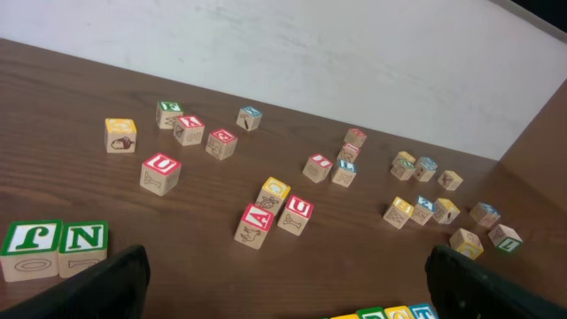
Right or left: which way to slide the gripper toward the pale-topped wooden cube at (x=120, y=132)? Answer: Left
How far laterally do the gripper fingers have to travel to be aligned with the drawing-faced cube at (x=317, y=167)? In cm, please. A rough figure will do. Answer: Right by 5 cm
